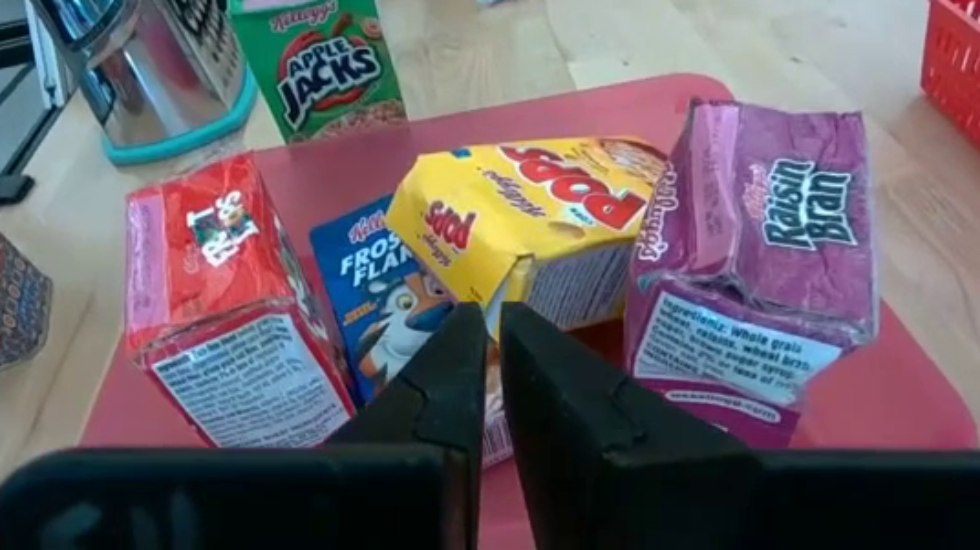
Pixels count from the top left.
Input: Compared with the red cereal box at (233, 346), is the purple raisin bran box at (752, 300) further right or left in the photo?
Output: Right
Input: Which horizontal side of the yellow cereal box at (512, 214) does the robot's hand occupy in the photo?
Output: Left
Input: Name the horizontal direction in the image that the pink tray at (887, 404) should be moved to align with the gripper.
Output: Left
Input: i need to know: does the pink tray at (887, 404) go farther from the camera or closer to the camera when it's moved to the purple raisin bran box at (752, 300)?
Output: Closer
